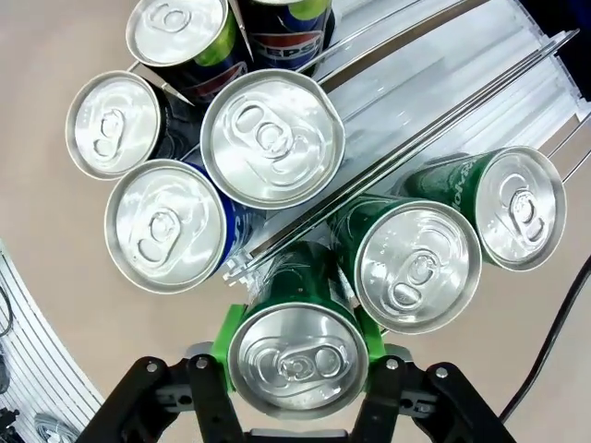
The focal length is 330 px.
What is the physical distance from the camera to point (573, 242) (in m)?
0.248

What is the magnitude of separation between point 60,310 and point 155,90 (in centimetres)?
27.7

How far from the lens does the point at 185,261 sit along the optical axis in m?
0.118

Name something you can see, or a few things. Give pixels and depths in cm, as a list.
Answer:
- dispenser [442, 121]: 24.1 cm
- green can [297, 356]: 10.5 cm

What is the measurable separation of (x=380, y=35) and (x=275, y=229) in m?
0.182

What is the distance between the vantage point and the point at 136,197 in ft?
0.383

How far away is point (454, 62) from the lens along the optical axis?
0.771 ft

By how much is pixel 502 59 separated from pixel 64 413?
0.833 metres

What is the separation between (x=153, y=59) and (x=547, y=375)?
43.9 cm

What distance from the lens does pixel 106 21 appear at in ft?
0.809

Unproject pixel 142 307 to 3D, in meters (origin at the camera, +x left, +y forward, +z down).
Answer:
(0.137, 0.272, 0.072)

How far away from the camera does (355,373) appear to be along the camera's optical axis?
0.350 feet

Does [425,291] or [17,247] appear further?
[17,247]

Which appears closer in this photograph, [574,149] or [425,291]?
[425,291]

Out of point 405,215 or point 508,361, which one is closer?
point 405,215

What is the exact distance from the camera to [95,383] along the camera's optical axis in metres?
0.285

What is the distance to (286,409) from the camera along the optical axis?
10.9 cm

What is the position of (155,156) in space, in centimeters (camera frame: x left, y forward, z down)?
(6.3, 14.0, -3.3)
